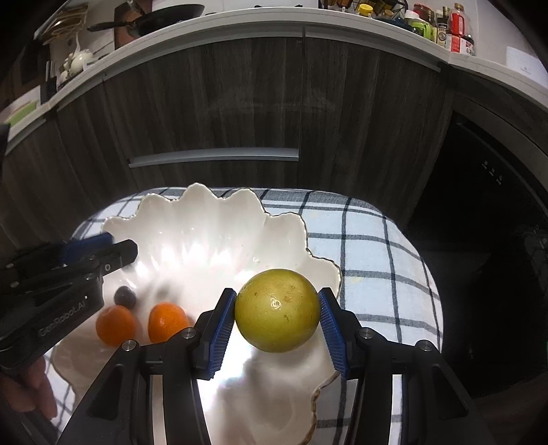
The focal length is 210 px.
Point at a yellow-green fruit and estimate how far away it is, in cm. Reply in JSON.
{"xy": [276, 310], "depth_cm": 9.3}
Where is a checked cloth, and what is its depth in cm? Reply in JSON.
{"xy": [370, 246], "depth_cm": 24.8}
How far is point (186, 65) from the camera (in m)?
0.358
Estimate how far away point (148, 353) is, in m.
0.062
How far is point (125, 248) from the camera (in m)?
0.123
